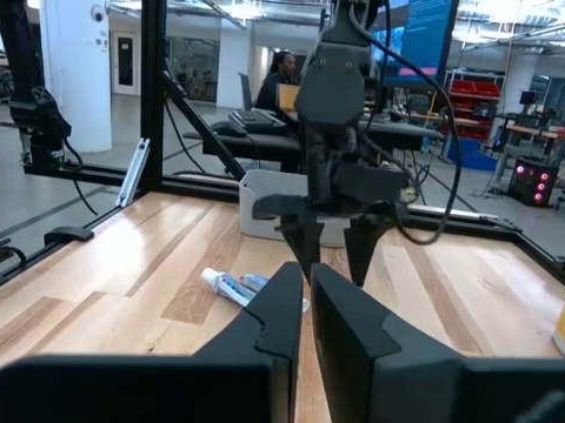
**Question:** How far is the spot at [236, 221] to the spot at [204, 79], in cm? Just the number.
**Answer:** 415.4

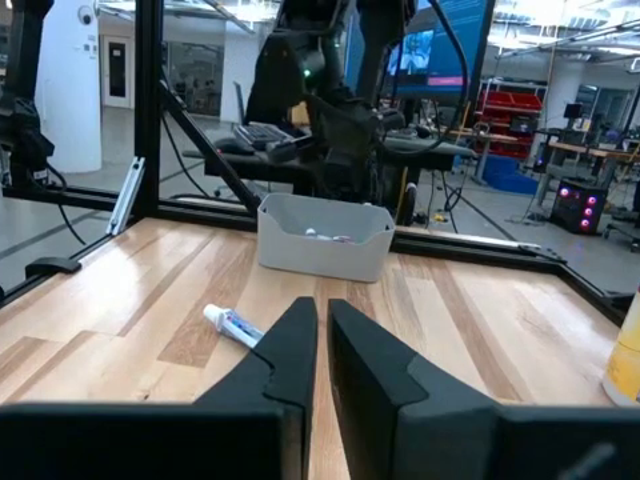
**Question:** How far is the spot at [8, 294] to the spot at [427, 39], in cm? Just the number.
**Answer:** 108.2

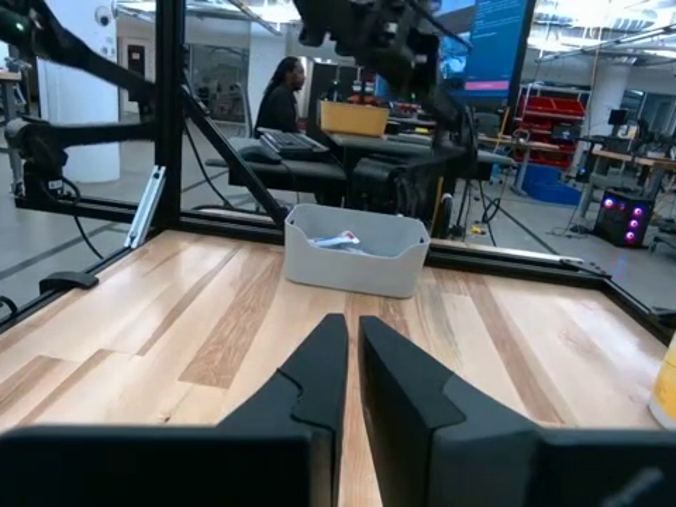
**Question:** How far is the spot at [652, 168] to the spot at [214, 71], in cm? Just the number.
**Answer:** 386.3

